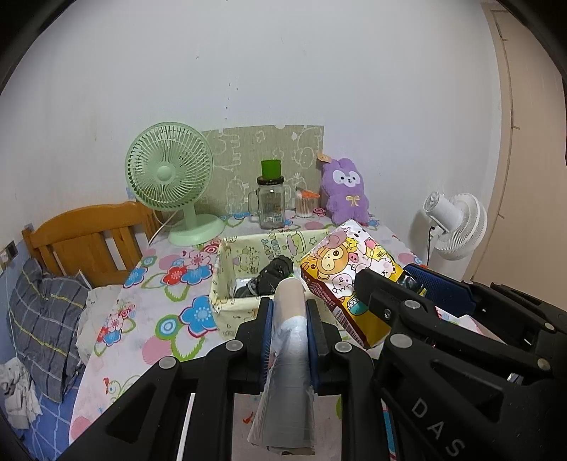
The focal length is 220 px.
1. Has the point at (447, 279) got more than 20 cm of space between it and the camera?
No.
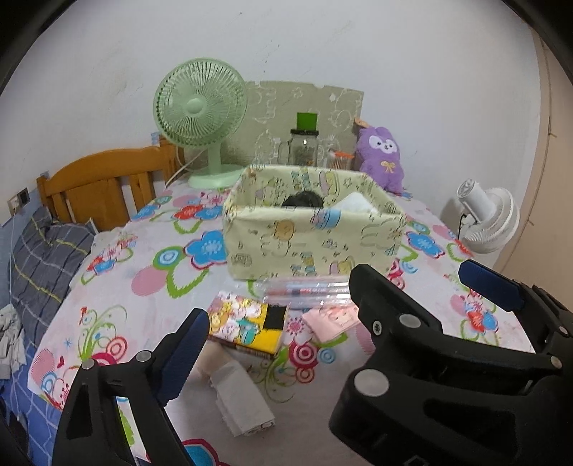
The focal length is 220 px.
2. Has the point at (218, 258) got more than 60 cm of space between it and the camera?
No.
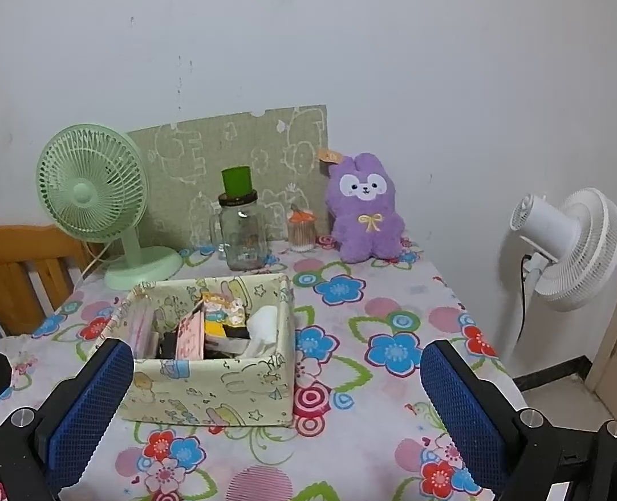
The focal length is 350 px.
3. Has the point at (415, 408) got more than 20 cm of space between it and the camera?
Yes.
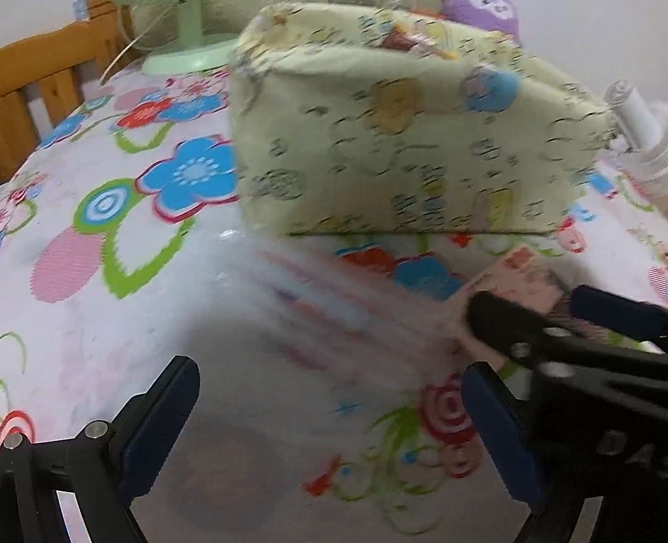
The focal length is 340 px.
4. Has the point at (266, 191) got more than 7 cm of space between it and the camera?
Yes.
